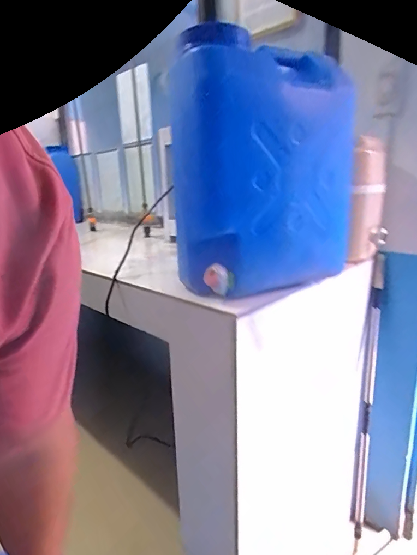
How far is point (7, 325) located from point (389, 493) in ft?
4.269

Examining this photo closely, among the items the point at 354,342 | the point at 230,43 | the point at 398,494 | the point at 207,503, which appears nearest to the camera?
the point at 230,43

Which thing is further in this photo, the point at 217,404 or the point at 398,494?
the point at 398,494

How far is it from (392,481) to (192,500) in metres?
0.743

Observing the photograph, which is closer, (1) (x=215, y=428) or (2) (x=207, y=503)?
(1) (x=215, y=428)

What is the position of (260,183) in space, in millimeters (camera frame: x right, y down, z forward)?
(82, -150, 566)

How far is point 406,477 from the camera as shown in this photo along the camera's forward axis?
110.1 cm

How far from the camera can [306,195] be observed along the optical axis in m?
0.612

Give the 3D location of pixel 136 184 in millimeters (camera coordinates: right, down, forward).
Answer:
(-333, -434, 1645)

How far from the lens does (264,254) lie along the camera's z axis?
0.589m

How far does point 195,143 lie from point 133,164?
1.181 metres

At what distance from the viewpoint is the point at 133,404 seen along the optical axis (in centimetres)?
83.4

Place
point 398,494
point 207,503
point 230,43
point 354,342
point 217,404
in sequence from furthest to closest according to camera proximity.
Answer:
point 398,494 → point 354,342 → point 207,503 → point 217,404 → point 230,43

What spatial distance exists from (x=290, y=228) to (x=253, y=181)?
101 mm

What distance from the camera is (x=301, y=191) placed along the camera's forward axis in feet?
1.979

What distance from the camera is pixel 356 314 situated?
954 mm

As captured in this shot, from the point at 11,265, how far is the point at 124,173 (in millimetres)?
1556

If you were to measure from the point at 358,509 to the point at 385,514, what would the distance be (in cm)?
21.0

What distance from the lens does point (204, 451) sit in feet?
2.213

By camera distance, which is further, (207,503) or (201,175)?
(207,503)

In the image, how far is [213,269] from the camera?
0.588 m

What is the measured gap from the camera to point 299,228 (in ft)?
1.975

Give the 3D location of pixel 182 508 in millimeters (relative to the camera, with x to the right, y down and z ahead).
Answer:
(-58, 507, 775)
